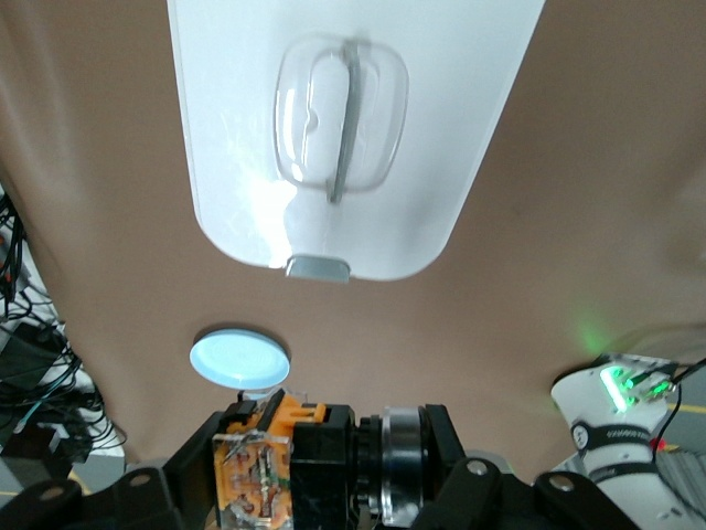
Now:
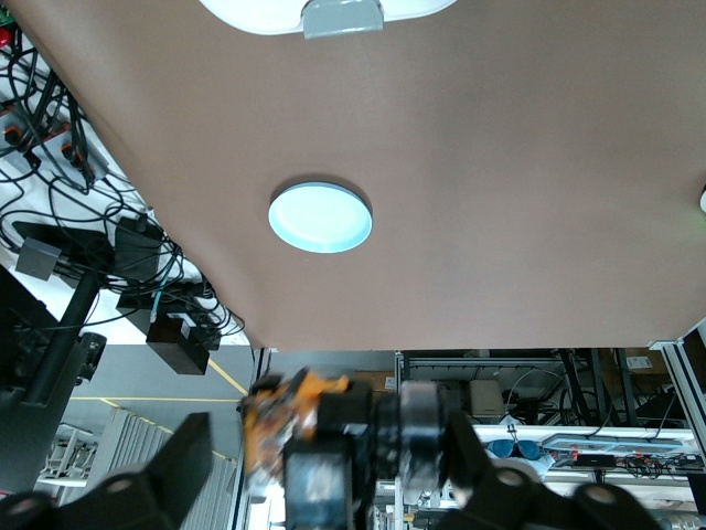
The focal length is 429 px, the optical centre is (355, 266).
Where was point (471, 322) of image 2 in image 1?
hidden
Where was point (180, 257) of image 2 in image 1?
[77, 370]
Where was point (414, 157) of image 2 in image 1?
[338, 326]
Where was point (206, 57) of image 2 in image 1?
[175, 223]
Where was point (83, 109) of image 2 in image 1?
[26, 232]
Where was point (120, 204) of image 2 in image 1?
[26, 312]
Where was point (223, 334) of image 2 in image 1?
[97, 446]
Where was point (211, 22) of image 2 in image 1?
[189, 202]
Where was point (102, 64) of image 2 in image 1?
[66, 206]
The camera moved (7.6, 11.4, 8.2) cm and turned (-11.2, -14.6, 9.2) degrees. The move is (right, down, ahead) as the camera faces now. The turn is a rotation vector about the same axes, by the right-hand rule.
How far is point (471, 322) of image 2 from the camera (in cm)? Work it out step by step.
Same point in image 1: hidden, so can't triangulate
Depth: about 109.8 cm
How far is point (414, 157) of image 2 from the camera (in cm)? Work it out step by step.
Same point in image 1: (338, 326)
Lens distortion: small
Without the rotation = (338, 326) rotated by (11.2, 14.6, -9.2) degrees = (452, 235)
Disparity in y = 235 - 157 = 78 px
Pixels from centre = 235 - 266 = -31 px
Depth = (focal length * move down - pixels from centre * move ahead) / disparity = (429 * 11.4 - (-31) * 8.2) / 78 = (4890.6 - (-254.2)) / 78 = 5144.8 / 78 = 66.0 cm
